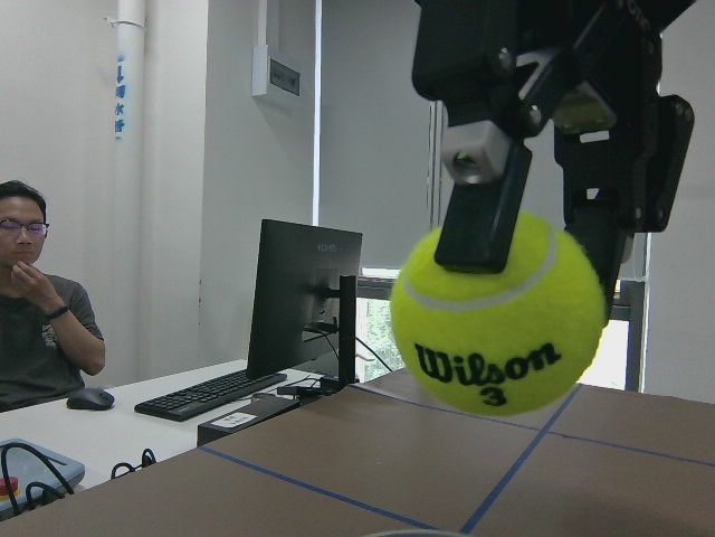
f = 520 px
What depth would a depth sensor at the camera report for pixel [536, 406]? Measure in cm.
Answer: 16.6 centimeters
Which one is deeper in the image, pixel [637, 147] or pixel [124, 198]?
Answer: pixel [124, 198]
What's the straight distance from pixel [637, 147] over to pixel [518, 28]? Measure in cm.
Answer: 6.5 centimeters
